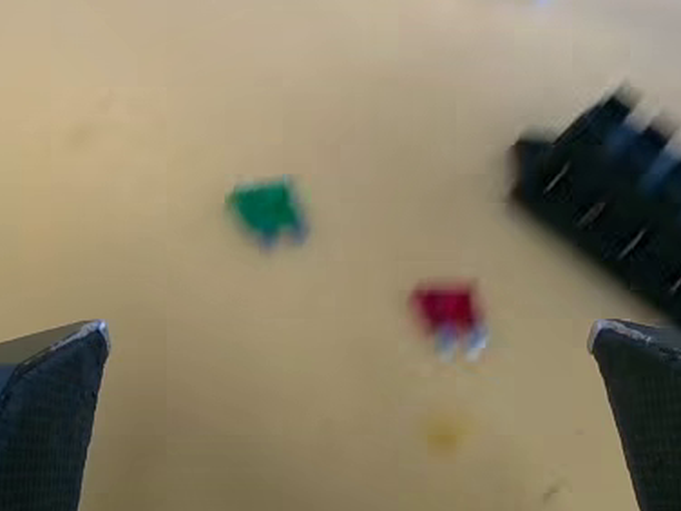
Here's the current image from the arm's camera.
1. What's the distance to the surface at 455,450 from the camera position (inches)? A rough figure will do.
6 inches
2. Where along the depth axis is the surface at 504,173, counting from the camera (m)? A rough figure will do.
0.24 meters
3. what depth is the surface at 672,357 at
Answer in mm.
84 millimeters
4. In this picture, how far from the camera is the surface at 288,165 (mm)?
205 millimeters
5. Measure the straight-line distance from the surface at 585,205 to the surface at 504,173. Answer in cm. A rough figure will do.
3 centimeters
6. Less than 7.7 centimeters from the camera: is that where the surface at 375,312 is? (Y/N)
N
